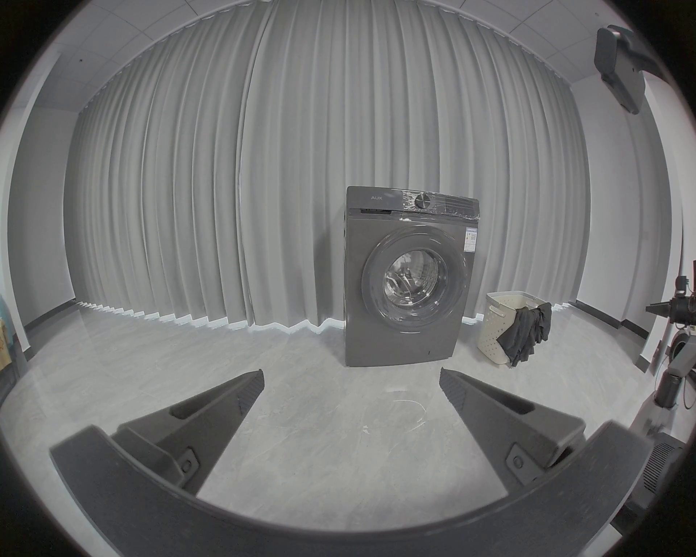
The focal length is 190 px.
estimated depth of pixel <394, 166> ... 1.12 m.
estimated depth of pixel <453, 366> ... 0.89 m.
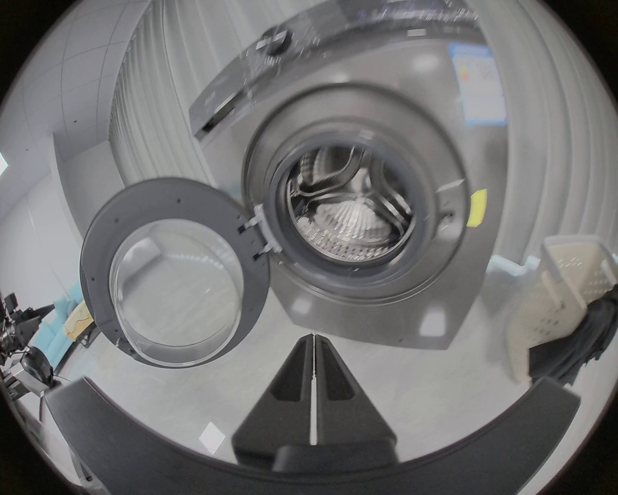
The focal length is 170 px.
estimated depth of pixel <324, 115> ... 0.22 m.
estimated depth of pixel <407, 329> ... 0.41 m.
